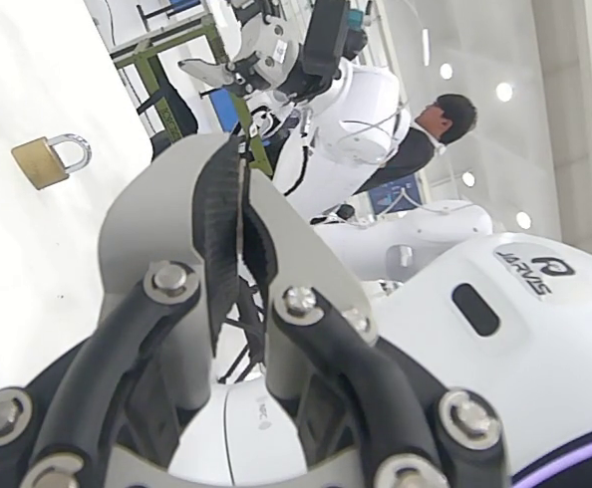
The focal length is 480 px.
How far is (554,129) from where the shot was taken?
4.541 metres

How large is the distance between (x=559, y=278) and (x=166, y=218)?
0.434 m

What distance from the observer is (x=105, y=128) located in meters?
0.648

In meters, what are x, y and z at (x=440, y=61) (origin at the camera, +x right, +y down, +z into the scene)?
(1.688, -2.122, 5.472)

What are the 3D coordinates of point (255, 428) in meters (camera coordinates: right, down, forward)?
(-0.040, 0.176, 0.481)

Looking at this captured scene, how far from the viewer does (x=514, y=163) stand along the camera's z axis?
5.227 meters

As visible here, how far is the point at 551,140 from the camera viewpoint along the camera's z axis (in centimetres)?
463.2

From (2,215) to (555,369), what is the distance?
0.446m

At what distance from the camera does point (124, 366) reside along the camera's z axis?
0.079 meters

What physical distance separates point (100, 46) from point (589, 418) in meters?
0.790

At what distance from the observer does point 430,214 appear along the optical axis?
0.712 metres

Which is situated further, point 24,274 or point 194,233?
point 24,274

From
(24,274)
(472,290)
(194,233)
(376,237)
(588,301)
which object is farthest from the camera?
(376,237)

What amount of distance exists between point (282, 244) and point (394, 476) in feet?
0.169

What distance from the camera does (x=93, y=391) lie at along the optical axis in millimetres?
74

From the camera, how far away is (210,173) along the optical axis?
0.362 ft

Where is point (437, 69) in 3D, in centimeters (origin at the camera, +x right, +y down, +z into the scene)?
(167.5, -205.8, 556.1)

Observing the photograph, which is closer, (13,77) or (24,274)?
(24,274)

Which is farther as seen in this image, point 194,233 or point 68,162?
point 68,162

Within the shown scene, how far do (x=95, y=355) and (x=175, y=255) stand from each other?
25 mm

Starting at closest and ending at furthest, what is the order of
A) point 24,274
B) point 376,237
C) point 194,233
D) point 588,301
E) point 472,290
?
point 194,233, point 24,274, point 588,301, point 472,290, point 376,237

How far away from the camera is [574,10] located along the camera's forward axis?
3719 mm
